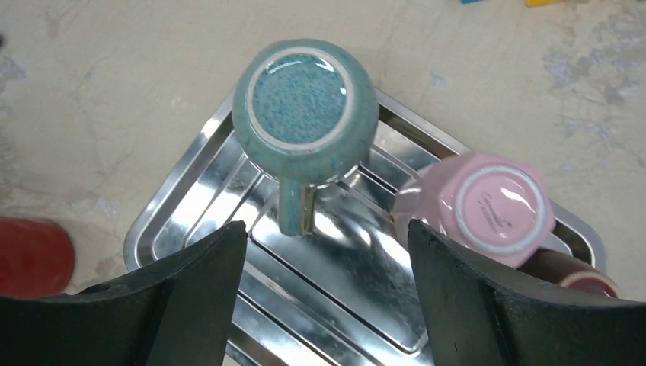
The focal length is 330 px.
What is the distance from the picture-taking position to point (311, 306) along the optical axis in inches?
11.22

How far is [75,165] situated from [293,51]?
0.248 meters

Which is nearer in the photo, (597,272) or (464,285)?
(464,285)

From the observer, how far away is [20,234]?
0.258 m

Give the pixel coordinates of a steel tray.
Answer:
[191, 206]

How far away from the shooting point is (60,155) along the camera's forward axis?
0.314 metres

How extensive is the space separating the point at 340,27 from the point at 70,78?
270 mm

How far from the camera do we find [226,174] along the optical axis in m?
0.301

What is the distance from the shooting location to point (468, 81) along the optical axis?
11.75 inches

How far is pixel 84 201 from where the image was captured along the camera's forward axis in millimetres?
308

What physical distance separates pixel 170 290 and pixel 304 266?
219 millimetres

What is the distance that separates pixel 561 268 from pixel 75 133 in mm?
420

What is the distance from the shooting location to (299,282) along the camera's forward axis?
0.288 metres

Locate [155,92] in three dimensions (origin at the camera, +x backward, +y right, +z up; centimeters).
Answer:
(-31.5, -16.7, 9.1)

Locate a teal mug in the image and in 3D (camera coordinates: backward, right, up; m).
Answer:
(305,107), at (-0.214, -0.016, 0.052)

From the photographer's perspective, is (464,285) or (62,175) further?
(62,175)

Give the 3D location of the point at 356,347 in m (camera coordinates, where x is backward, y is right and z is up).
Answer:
(-0.279, 0.023, -0.135)

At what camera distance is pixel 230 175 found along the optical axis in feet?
0.987

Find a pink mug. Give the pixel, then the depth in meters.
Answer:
(487, 206), 0.177 meters

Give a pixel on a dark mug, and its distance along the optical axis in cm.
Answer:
[579, 278], 19.4 cm
